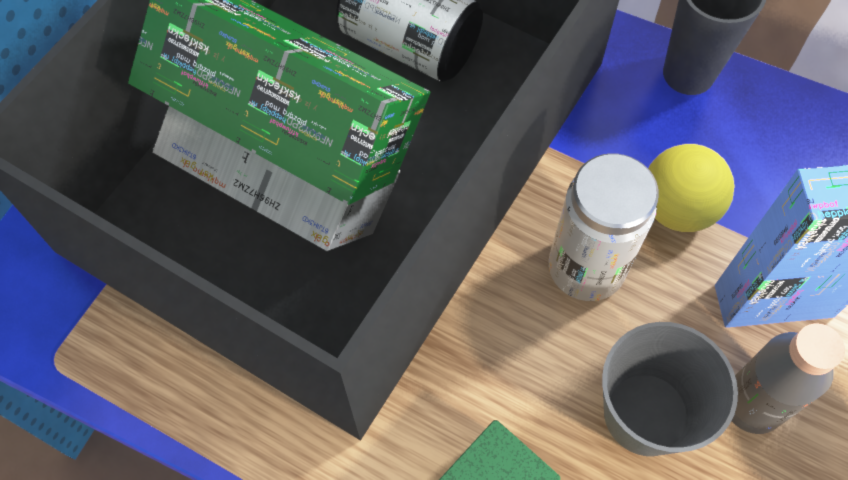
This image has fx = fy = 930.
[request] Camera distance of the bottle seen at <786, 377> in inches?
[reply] Around 23.8 in.
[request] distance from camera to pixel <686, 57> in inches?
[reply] About 30.7 in.
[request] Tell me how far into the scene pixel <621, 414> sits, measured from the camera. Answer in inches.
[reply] Around 27.4 in.
